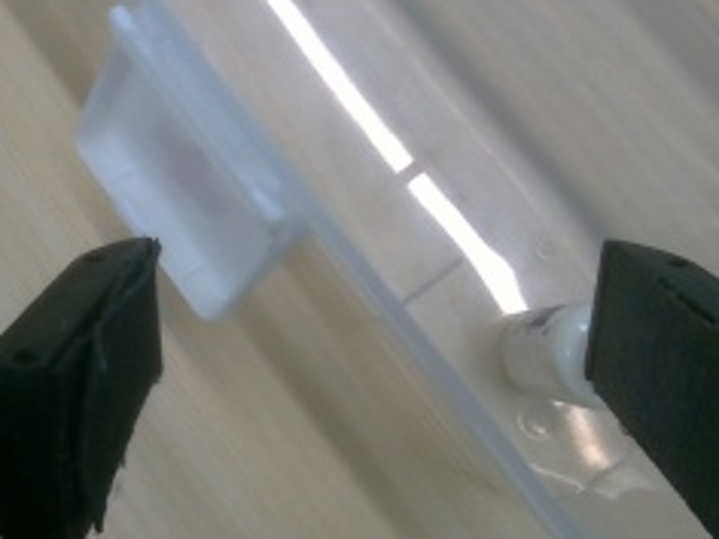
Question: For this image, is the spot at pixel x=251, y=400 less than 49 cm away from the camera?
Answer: Yes.

